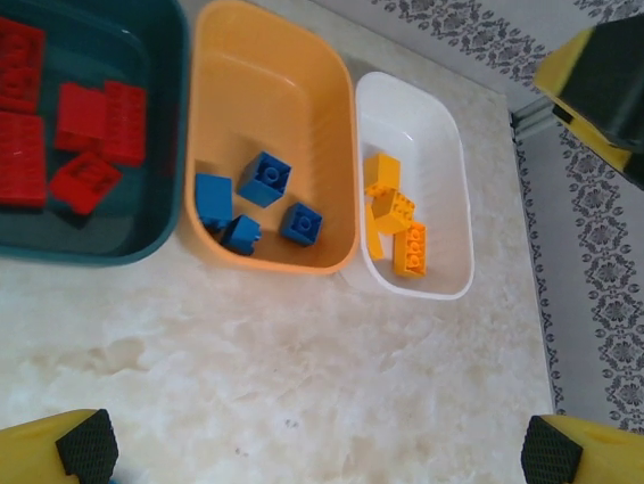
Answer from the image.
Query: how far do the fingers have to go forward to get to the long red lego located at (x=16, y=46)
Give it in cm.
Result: Approximately 29.4 cm.
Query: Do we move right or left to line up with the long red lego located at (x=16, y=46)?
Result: Hmm, left.
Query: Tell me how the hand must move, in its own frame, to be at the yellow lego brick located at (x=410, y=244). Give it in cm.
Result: Using the gripper's own axes, the move from the fingertips to the yellow lego brick located at (x=410, y=244) is 10.4 cm to the right, 12.5 cm down and 40.6 cm forward.
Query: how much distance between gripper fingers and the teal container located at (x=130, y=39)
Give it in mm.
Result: About 417 mm from the teal container located at (x=130, y=39).
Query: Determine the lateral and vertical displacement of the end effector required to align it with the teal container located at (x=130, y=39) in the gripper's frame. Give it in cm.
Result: The alignment correction needed for the teal container located at (x=130, y=39) in the tool frame is 16.8 cm to the left and 8.4 cm up.
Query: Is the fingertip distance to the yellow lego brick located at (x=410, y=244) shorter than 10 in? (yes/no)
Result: no
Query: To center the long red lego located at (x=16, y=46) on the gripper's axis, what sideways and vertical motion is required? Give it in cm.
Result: The sideways and vertical offset from the gripper's axis to the long red lego located at (x=16, y=46) is 22.3 cm to the left and 7.8 cm up.
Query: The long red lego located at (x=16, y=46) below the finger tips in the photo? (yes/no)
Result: No.
